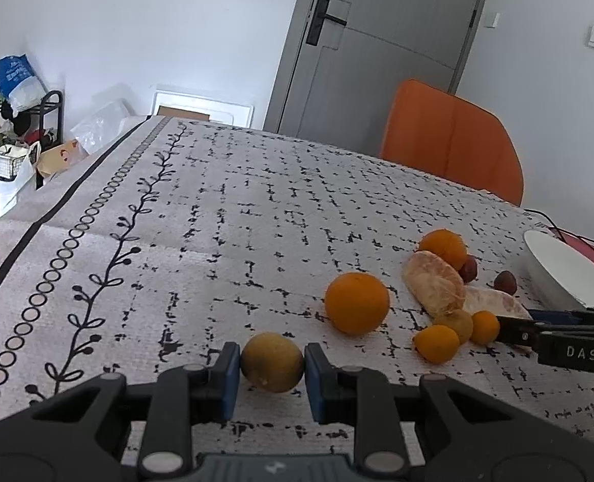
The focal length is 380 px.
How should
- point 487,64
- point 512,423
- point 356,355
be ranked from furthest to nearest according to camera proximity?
point 487,64 > point 356,355 > point 512,423

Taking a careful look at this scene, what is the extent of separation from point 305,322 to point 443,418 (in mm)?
150

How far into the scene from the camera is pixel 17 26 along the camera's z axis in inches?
49.26

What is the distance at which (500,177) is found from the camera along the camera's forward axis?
0.913 metres

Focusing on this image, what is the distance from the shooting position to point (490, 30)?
145.0 cm

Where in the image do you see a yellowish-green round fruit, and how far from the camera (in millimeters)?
(272, 361), 139 millimeters

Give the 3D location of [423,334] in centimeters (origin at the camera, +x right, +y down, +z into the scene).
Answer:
(7.9, 5.7, 22.0)

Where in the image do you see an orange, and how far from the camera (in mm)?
(357, 303), 210 mm

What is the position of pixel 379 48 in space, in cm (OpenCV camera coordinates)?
(39.9, -91.6, 160.6)

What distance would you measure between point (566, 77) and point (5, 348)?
157.4 cm

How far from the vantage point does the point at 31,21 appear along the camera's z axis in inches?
49.72

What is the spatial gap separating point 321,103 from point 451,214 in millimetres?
1398

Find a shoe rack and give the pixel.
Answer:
[8,126]

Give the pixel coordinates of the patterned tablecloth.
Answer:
(176,228)

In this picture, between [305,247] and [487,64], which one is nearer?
[305,247]

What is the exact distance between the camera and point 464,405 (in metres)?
0.083

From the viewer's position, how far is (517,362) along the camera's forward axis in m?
0.240

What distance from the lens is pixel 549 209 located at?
1.110 m

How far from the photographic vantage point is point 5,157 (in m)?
1.187

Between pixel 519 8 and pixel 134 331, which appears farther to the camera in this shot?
pixel 519 8

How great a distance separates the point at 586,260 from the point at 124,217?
551 millimetres
